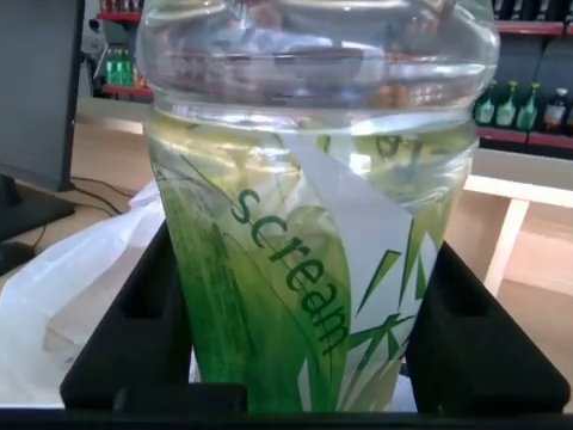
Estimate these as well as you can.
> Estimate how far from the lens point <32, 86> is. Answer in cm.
It's 45.0 cm away.
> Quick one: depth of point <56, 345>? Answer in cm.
Around 36.7 cm.
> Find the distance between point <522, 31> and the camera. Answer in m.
Somewhere near 1.639 m.
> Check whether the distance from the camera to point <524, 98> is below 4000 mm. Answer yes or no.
Yes
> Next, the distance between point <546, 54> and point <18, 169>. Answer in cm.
About 210.7 cm, straight-line.
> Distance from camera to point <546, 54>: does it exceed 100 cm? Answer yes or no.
Yes
